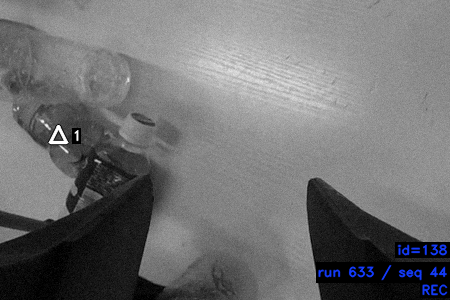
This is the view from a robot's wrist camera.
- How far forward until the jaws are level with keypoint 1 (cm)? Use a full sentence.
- Along the tool axis, keypoint 1 sits beyond the tool tip by 17.1 centimeters.
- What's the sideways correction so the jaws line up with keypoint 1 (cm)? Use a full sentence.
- The side-to-side move that centers the gripper on keypoint 1 is 18.4 centimeters to the left.
